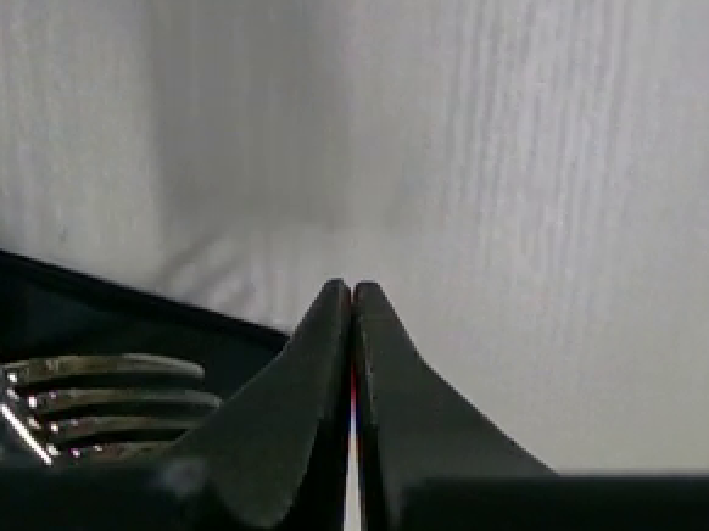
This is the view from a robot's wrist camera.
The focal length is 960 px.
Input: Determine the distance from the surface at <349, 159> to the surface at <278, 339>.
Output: 1.5in
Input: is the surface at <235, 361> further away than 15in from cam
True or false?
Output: false
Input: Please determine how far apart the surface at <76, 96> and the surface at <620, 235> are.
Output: 3.8in
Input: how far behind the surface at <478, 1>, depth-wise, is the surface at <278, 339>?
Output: 1.1in
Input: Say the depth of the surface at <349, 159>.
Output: 6.3in
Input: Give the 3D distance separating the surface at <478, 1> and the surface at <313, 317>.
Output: 2.2in
